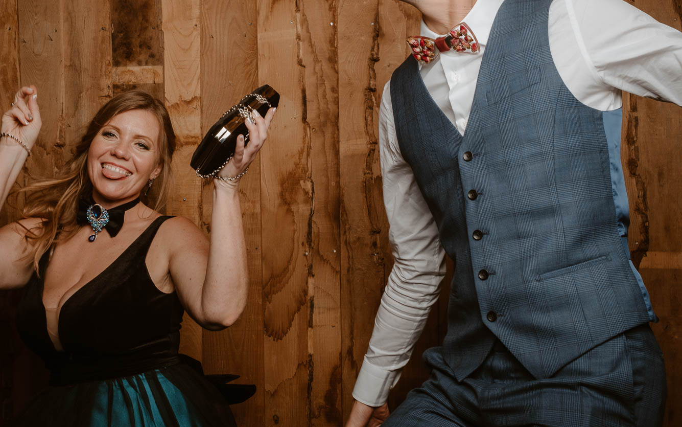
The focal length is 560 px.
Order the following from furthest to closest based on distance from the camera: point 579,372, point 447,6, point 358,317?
point 358,317 → point 447,6 → point 579,372

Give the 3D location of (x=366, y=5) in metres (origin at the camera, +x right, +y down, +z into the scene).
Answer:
(0.08, -0.70, 1.87)

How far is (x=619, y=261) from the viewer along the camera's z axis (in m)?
1.04

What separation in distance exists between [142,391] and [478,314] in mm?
814

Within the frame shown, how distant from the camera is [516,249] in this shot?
1.07 metres

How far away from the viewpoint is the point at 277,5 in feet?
6.24

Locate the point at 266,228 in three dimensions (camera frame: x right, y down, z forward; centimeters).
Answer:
(-26, 5, 191)

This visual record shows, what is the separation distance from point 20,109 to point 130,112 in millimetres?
285

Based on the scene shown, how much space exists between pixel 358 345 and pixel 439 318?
0.93ft

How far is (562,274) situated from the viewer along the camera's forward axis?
103cm

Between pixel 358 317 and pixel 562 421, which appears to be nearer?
pixel 562 421

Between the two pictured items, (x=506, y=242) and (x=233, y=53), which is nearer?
(x=506, y=242)

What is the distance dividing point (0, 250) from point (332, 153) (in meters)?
1.03

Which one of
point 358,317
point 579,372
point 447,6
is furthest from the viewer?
point 358,317

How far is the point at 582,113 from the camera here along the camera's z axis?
106 cm

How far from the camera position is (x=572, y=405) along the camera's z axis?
1008 millimetres

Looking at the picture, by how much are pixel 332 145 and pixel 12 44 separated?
1.26 m

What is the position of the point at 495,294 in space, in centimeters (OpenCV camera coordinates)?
(29, 15, 107)

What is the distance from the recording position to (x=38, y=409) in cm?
135

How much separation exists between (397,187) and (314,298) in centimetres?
63

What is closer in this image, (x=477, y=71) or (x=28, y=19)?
(x=477, y=71)

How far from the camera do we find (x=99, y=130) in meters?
1.61

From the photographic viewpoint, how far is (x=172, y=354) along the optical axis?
1438mm
